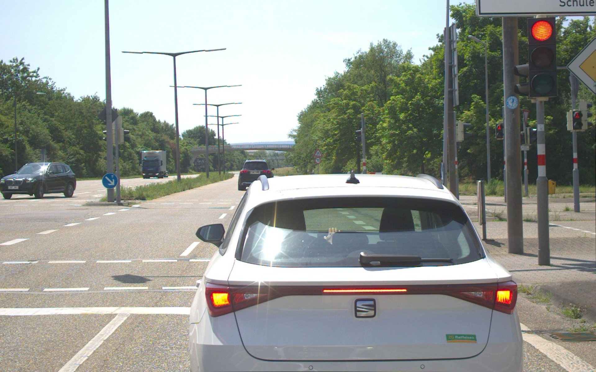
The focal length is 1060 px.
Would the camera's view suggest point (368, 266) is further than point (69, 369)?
No

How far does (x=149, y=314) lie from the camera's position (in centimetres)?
1074

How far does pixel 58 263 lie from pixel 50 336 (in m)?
7.17

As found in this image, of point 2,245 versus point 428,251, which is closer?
point 428,251

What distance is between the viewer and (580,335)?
368 inches

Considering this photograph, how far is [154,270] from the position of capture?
15058 millimetres

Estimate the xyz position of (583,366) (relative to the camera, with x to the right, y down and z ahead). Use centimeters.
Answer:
(211, 135, 782)

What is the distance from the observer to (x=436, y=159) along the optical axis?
6381cm

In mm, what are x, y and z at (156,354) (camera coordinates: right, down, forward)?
(-1114, 1366, 8480)

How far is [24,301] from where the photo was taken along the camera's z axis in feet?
38.7

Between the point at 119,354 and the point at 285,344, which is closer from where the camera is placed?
the point at 285,344

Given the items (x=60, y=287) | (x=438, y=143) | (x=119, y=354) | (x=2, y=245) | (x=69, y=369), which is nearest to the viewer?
(x=69, y=369)

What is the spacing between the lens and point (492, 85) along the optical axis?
199ft

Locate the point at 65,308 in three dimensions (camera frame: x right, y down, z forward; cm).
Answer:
(-241, 132, 1113)

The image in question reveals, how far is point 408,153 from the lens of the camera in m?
64.9

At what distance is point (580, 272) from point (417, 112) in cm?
5256

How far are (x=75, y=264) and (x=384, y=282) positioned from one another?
460 inches

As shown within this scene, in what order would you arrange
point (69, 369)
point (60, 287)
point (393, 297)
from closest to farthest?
point (393, 297) → point (69, 369) → point (60, 287)

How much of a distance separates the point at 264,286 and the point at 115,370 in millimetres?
3355

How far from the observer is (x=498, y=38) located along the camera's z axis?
61167 mm

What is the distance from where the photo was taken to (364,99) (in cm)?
7312

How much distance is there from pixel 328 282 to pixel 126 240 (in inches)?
645

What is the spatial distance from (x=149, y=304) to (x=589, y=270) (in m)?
6.44
